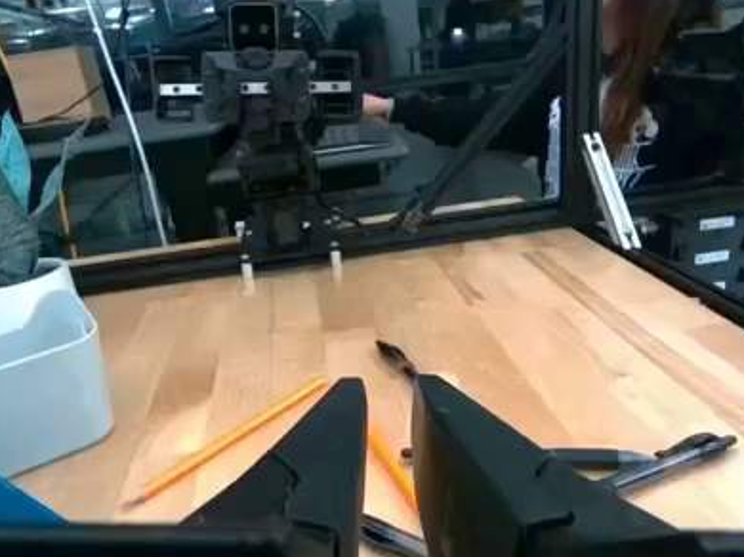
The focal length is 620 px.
[request] A card covers exactly one half of the image, right or left. Which half must it be if the orange pencil seen at (226,437) is hidden?
[reply] left
[request] Bucketing x into two bins where bin 0 is the right half, which does the orange pencil seen at (226,437) fall in, column 1 or column 0?
[reply] column 1
[request] Shifting the gripper to the camera's right: is that moving closer to the pen seen at (668,462)?
[reply] yes
